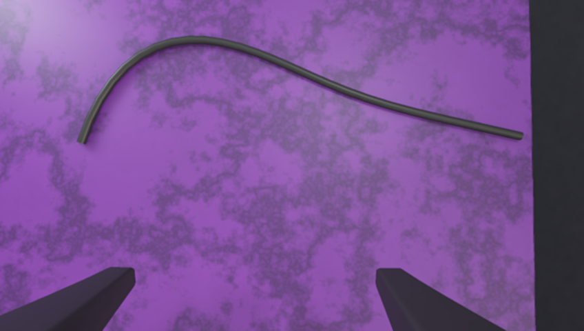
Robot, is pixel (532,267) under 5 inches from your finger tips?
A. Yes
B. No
B
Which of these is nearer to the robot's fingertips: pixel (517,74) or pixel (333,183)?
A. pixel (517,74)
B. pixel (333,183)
B
